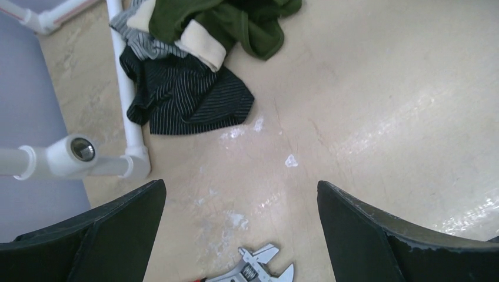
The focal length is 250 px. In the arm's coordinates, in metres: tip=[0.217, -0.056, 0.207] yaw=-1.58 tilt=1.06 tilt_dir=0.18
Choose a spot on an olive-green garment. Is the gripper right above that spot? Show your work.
Olive-green garment: at (235, 20)
Where the gripper would land: (294, 187)
Gap right in the picture ≈ -0.062 m
Gap up in the picture ≈ 0.217 m
Picture right, in the arm's axes = (cos(yaw), sin(yaw)) = (cos(-1.58), sin(-1.58)) = (-0.009, -1.000)
Picture up, in the arm's axes = (-sin(yaw), cos(yaw)) = (1.000, -0.009)
Move = gap right * picture right + gap up * picture up = -0.062 * (-0.009, -1.000) + 0.217 * (1.000, -0.009) = (0.218, 0.060) m
Target = tip + move = (0.217, -0.056) + (0.218, 0.060) = (0.435, 0.004) m
Distance to move = sqrt(0.218^2 + 0.060^2) = 0.226 m
Lined up (within 0.02 m)? 0.226 >= 0.02, so no
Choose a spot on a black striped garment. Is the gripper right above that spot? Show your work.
Black striped garment: at (182, 94)
Where the gripper would land: (294, 187)
Gap right in the picture ≈ -0.154 m
Gap up in the picture ≈ 0.135 m
Picture right, in the arm's axes = (cos(yaw), sin(yaw)) = (cos(-1.58), sin(-1.58)) = (-0.009, -1.000)
Picture up, in the arm's axes = (-sin(yaw), cos(yaw)) = (1.000, -0.009)
Move = gap right * picture right + gap up * picture up = -0.154 * (-0.009, -1.000) + 0.135 * (1.000, -0.009) = (0.136, 0.153) m
Target = tip + move = (0.217, -0.056) + (0.136, 0.153) = (0.353, 0.097) m
Distance to move = sqrt(0.136^2 + 0.153^2) = 0.205 m
Lined up (within 0.02 m)? 0.205 >= 0.02, so no
